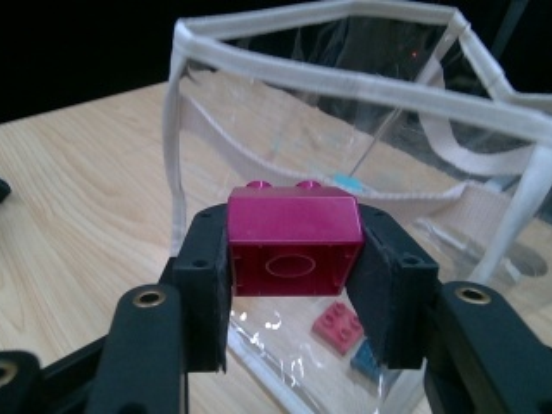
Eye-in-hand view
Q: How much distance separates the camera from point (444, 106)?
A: 7 in
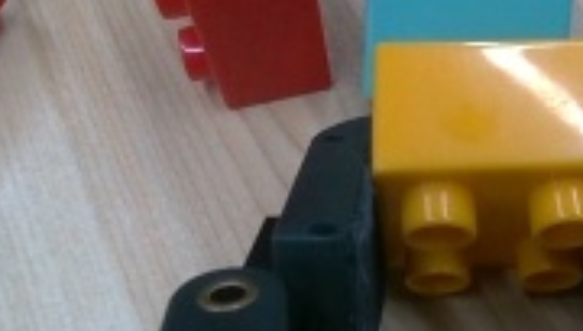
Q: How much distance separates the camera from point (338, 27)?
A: 5 in
